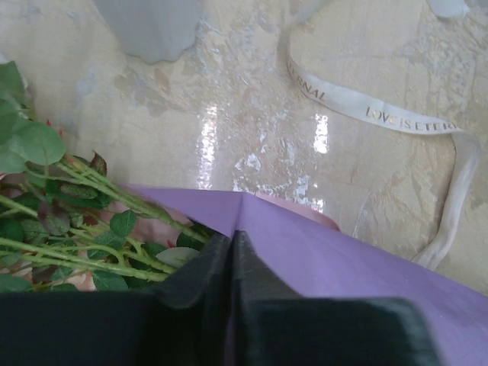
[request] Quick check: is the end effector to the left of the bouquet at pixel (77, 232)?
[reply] No.
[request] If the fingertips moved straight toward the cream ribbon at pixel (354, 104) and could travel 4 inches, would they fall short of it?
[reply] Yes.
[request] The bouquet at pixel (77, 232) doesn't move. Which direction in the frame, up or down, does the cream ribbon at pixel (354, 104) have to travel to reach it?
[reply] Down.
